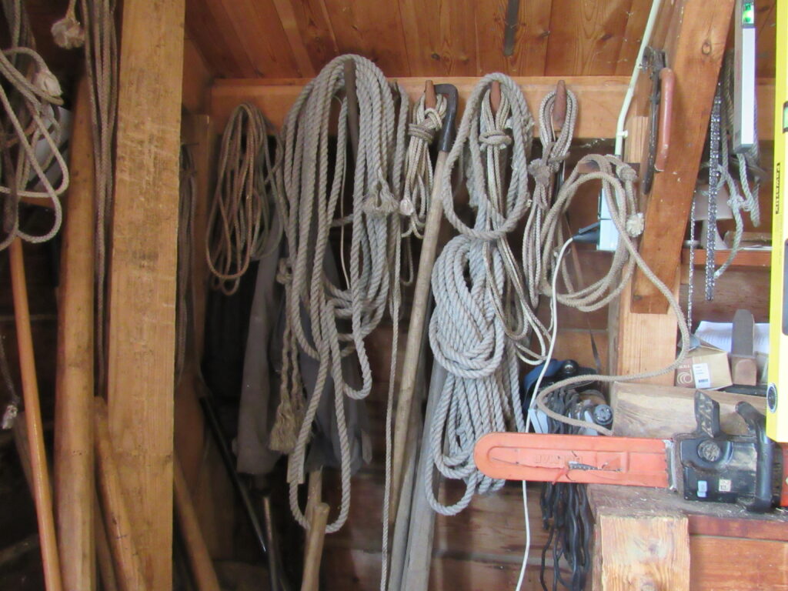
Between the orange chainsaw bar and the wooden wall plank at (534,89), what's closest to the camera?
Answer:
It looks like the orange chainsaw bar is nearer.
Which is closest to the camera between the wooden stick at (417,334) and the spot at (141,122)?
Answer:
It looks like the spot at (141,122) is nearer.
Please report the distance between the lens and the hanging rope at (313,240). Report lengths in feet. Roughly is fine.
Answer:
Somewhere near 5 ft.
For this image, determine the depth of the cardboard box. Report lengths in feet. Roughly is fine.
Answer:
About 5 ft from the camera.
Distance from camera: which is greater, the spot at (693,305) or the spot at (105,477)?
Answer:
That's the spot at (693,305).
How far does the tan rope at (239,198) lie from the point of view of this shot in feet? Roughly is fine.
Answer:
6 ft from the camera.
